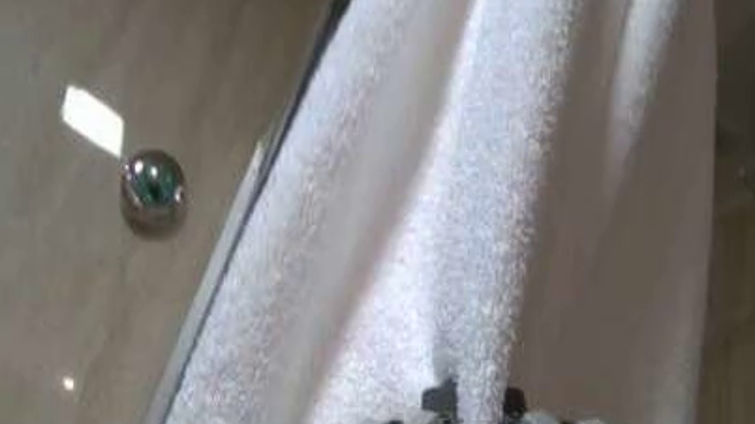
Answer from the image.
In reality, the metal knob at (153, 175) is 0.090 m wide.
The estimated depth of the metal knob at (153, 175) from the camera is 0.923 m.
